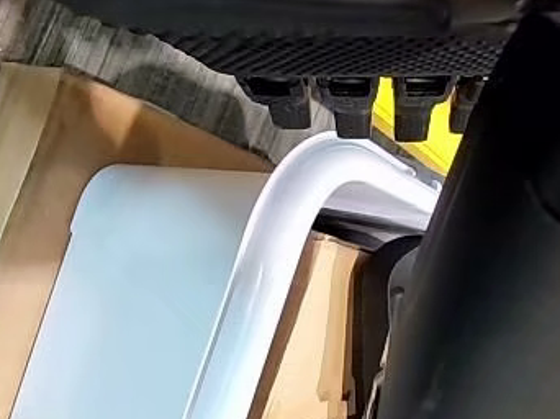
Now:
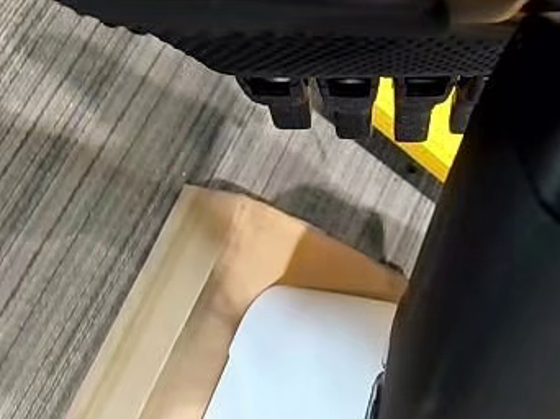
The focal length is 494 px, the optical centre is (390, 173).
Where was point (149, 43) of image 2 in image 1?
out of view
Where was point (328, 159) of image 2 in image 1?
hidden
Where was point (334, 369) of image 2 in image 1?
[163, 226]
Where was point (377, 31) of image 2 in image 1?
on the gripper
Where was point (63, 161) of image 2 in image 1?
out of view
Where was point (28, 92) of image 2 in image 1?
out of view
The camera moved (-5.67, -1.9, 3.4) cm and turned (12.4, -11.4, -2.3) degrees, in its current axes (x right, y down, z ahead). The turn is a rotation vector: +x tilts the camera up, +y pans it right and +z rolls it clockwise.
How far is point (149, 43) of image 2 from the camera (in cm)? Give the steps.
Same point in image 1: out of view, so can't triangulate
Estimated depth: about 53.6 cm
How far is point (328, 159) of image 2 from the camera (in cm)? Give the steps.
Same point in image 1: hidden, so can't triangulate
Estimated depth: about 68.5 cm
